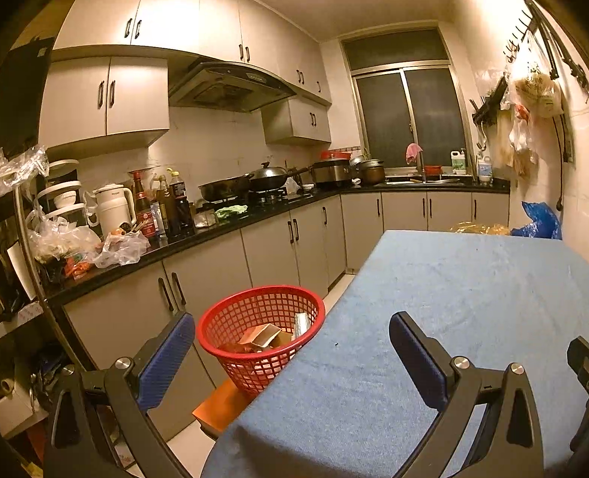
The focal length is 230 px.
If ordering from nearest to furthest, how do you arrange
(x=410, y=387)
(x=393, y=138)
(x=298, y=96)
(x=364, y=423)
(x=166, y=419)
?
(x=364, y=423) → (x=410, y=387) → (x=166, y=419) → (x=298, y=96) → (x=393, y=138)

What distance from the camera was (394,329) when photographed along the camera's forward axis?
3.86 inches

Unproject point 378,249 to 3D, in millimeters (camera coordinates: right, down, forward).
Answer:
(218, 27, 567)

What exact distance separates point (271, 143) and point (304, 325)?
1.89 m

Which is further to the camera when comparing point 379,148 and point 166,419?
point 379,148

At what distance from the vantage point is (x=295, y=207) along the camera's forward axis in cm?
134.8

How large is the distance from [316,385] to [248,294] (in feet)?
0.85

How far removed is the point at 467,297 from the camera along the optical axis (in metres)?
0.30

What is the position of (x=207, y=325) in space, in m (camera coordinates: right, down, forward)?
(-0.146, 0.145, 0.349)

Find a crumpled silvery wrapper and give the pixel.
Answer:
(303, 324)

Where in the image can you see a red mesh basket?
[257,297]

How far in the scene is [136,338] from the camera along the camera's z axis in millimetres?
582

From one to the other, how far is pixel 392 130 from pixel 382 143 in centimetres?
18.0

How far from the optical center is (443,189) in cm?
142.7

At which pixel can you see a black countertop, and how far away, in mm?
(235, 222), 955 mm

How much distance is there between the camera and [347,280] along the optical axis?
1962 millimetres

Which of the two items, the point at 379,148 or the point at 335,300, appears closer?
the point at 335,300

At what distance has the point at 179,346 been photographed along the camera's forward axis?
88 millimetres

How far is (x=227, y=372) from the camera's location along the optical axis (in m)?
0.30

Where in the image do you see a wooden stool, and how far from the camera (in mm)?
(220, 405), 337 mm

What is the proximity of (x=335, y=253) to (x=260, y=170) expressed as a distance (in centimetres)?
87.3
